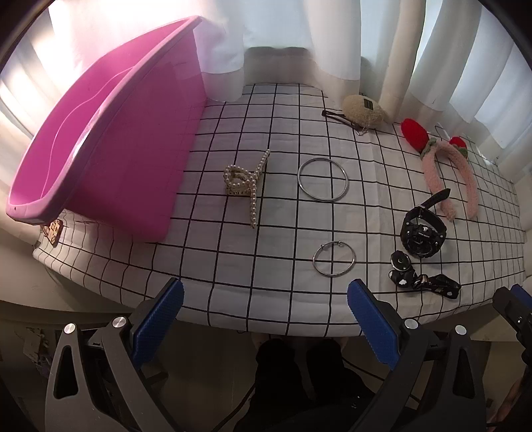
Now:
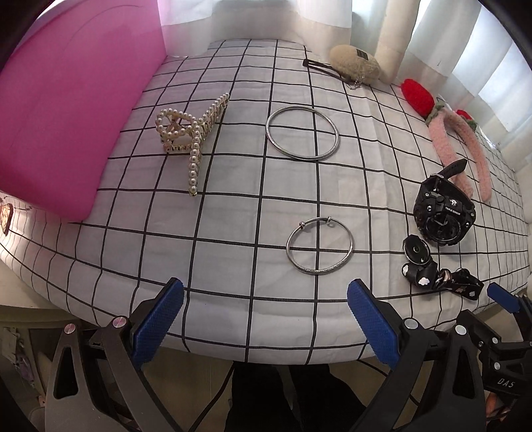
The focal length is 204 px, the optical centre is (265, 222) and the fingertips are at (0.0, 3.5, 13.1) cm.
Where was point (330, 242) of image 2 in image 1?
[340, 257]
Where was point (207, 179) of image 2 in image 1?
[260, 215]
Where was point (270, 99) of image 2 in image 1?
[299, 151]
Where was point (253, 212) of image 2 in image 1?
[292, 238]
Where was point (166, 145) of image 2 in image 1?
[229, 190]
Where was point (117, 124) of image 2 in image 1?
[180, 166]
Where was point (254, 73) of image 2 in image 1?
[285, 124]
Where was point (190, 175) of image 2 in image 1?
[251, 215]
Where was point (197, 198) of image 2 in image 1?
[255, 229]
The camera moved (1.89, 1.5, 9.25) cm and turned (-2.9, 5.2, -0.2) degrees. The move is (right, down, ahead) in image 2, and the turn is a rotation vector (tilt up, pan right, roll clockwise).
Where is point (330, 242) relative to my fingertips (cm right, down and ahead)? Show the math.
Match in image 1: (340, 257)
Lens distortion: too large to triangulate
Estimated depth ≈ 15.2 cm
Right of the camera ≈ 5.0 cm
Down from the camera ≈ 1.6 cm
Offset = (right, down, depth) − fingertips = (5.0, 1.6, 15.2) − (0.0, 3.5, 13.1) = (5.0, -1.9, 2.1) cm
Would the fingertips close on that exact spot? no
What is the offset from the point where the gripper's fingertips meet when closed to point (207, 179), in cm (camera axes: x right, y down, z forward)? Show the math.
Match in image 1: (260, 215)
Lens distortion: too large to triangulate
Estimated depth ≈ 16.4 cm
Right of the camera ≈ -4.9 cm
Down from the camera ≈ -3.6 cm
Offset = (right, down, depth) − fingertips = (-4.9, -3.6, 16.4) − (0.0, 3.5, 13.1) = (-4.9, -7.1, 3.3) cm
Would the fingertips close on that exact spot? no
